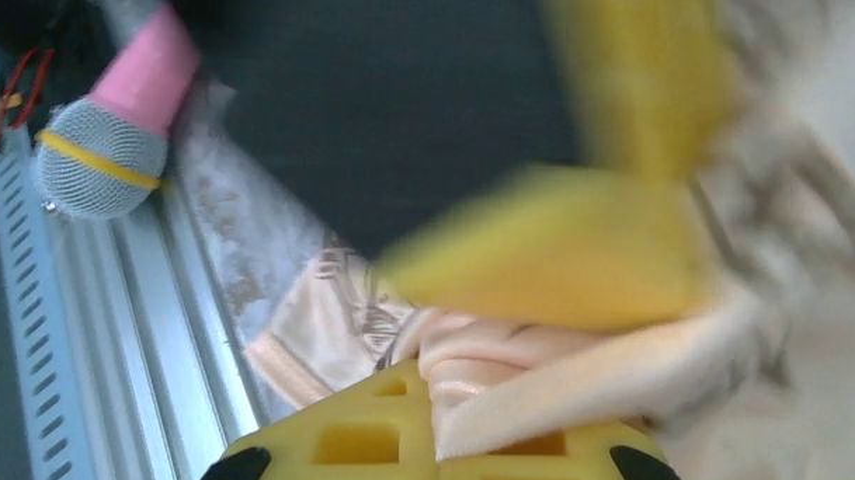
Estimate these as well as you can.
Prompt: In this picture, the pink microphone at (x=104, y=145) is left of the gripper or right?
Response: Looks like left.

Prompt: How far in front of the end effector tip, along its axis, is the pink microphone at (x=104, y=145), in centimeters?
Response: Around 15.1 cm forward.

